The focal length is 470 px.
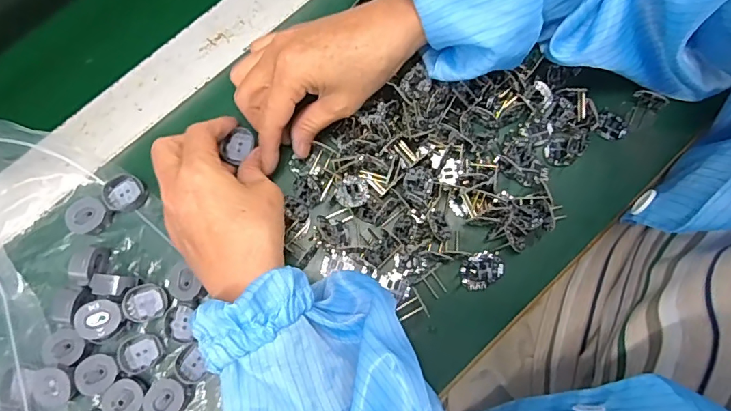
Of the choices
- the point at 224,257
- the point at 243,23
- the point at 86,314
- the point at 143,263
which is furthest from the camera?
the point at 243,23

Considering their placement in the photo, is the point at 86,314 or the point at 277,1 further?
the point at 277,1

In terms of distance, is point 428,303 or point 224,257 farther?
point 428,303

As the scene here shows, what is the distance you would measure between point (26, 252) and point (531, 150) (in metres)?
0.386

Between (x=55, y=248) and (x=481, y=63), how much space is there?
1.095 ft

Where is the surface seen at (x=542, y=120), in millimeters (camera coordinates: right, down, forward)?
(139, -67, 370)

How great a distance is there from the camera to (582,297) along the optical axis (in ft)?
1.324

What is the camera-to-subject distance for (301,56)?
29.4 cm

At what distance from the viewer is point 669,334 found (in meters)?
0.281

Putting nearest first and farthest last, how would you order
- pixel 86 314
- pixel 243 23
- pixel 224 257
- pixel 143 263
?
pixel 224 257 → pixel 86 314 → pixel 143 263 → pixel 243 23

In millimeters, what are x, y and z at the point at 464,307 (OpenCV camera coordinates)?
(73, 75, 347)

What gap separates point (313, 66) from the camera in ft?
0.969

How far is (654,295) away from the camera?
0.962 ft

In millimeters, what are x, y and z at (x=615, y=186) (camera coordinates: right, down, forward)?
(192, -14, 363)

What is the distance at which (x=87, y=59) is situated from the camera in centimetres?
39.8

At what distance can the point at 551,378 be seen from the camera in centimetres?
38.8

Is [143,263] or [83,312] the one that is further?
[143,263]

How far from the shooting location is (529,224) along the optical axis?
1.121ft

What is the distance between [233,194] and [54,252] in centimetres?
16.4

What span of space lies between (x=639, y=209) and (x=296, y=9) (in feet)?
0.990

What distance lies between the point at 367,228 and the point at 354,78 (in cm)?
11.3

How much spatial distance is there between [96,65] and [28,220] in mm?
142

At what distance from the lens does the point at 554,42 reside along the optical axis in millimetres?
337
